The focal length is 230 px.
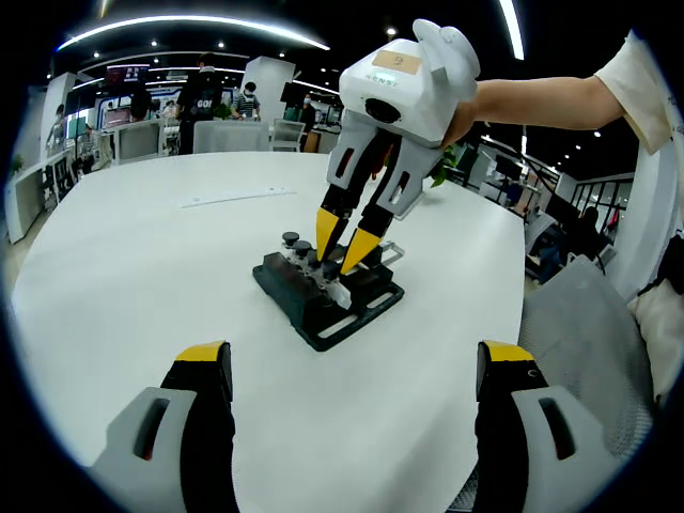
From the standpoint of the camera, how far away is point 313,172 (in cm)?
80.6

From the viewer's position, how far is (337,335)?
209 millimetres

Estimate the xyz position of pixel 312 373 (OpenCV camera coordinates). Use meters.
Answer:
(-0.033, 0.108, 0.170)

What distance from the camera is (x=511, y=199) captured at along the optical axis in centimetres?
401.0

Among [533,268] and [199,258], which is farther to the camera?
[533,268]

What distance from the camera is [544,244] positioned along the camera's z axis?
2.12 m

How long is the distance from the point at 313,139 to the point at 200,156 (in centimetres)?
385.9

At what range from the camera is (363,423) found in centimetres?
13.7

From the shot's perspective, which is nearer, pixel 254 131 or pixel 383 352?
pixel 383 352

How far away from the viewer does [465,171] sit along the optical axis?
5.819 feet

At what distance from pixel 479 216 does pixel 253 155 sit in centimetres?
106.1

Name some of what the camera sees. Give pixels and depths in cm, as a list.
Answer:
- vise [322,305]: 20.4 cm

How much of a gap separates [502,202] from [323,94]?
5.17 m

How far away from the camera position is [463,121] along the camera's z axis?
158mm

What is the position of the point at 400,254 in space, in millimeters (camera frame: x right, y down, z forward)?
(87, 12, 389)

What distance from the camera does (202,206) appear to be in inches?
15.02

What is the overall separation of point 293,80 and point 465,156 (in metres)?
5.24

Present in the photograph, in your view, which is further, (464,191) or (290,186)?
(464,191)
